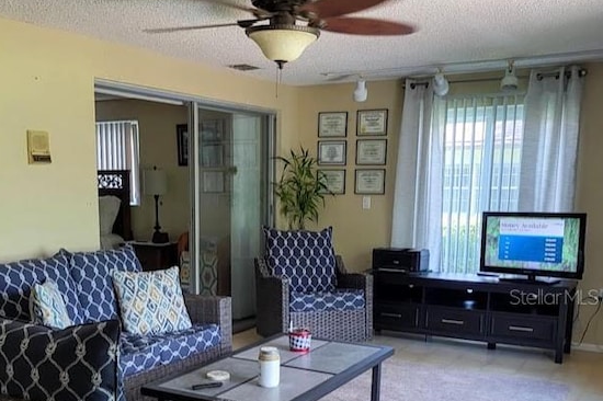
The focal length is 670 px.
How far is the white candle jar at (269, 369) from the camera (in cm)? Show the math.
Edge pixels: (269, 346), (269, 388)
Actual span ~ 19.6 cm
Apparent span = 388 - 346 = 42 px
Depth = focal length * actual span / apparent span = 670 * 19.6 / 42 = 312.7 cm
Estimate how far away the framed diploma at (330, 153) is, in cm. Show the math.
Edge pixels: (317, 153), (346, 153)
Actual span ~ 29.5 cm
Apparent span = 346 - 317 = 29 px
Depth = focal length * actual span / apparent span = 670 * 29.5 / 29 = 681.6 cm
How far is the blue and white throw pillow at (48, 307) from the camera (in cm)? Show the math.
Edge pixels: (51, 280), (51, 328)
Actual span ~ 25.7 cm
Apparent span = 328 - 280 = 48 px
Depth = focal length * actual span / apparent span = 670 * 25.7 / 48 = 358.7 cm
